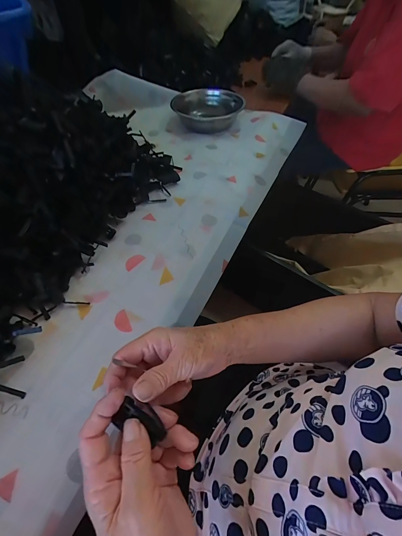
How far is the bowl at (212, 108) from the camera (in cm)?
80.4
